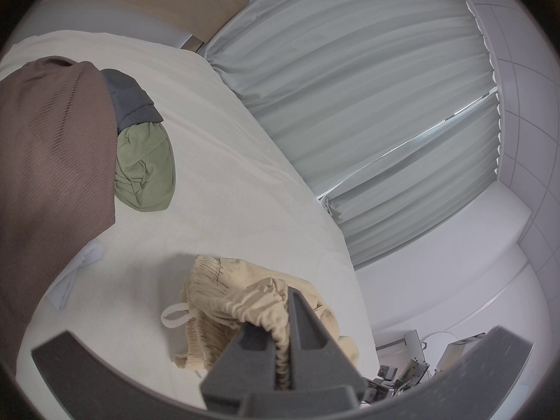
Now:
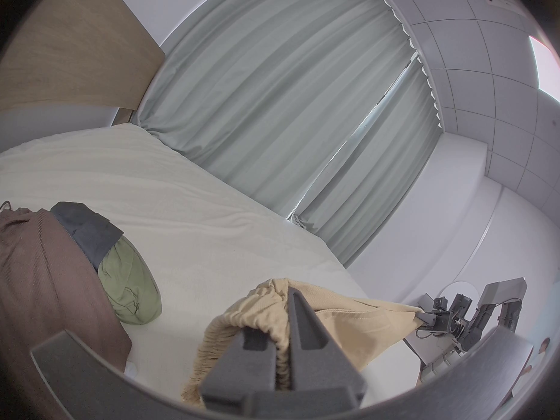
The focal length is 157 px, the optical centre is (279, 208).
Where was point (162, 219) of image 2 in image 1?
[205, 133]
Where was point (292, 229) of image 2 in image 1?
[319, 209]
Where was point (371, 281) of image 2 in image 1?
[370, 294]
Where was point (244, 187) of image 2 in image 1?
[288, 151]
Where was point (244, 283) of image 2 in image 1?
[264, 227]
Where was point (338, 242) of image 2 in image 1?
[357, 242]
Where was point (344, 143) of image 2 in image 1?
[401, 145]
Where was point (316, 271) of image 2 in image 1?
[330, 256]
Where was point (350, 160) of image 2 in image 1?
[400, 164]
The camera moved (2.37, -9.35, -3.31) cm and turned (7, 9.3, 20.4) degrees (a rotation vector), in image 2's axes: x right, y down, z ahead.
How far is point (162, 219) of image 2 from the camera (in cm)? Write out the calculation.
Match in image 1: (205, 133)
Lens distortion: too large to triangulate
Estimated depth ≈ 37.2 cm
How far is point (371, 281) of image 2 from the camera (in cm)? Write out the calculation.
Match in image 1: (370, 294)
Lens distortion: too large to triangulate
Estimated depth ≈ 180.3 cm
